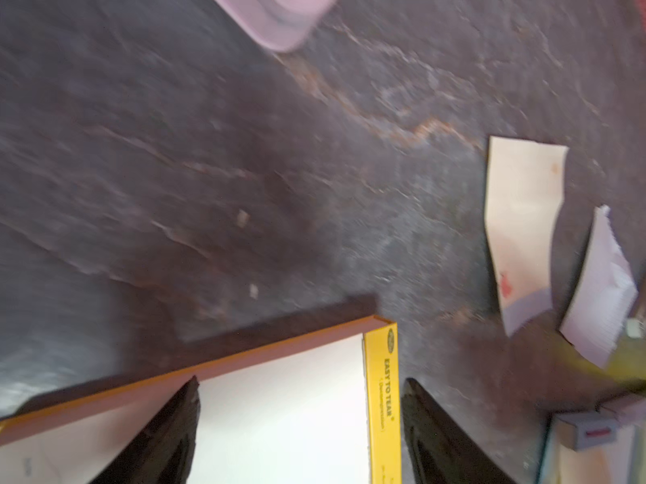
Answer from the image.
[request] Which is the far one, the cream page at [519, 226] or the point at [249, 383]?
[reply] The cream page at [519, 226]
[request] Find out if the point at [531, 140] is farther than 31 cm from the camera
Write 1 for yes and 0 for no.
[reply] 0
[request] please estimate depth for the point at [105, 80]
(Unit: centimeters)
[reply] 8.4 cm
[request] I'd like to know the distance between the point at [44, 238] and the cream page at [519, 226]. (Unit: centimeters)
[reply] 26.7 cm
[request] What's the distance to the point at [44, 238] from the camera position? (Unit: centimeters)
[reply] 7.8 cm
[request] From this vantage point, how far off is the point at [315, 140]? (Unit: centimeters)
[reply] 12.5 cm
